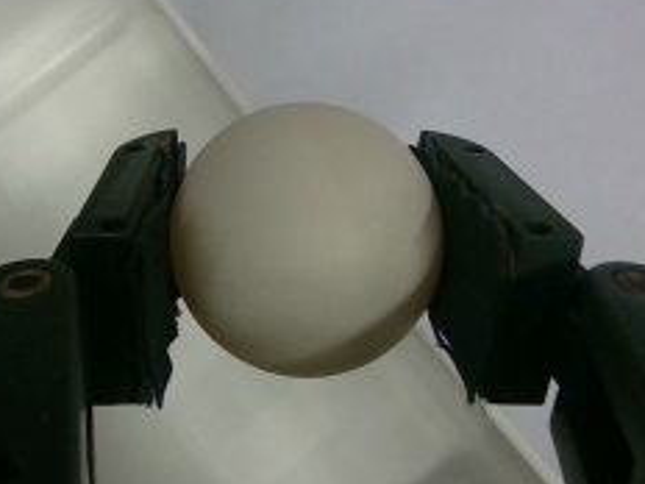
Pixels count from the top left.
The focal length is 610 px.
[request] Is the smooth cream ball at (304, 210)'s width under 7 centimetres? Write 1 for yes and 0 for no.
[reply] 1
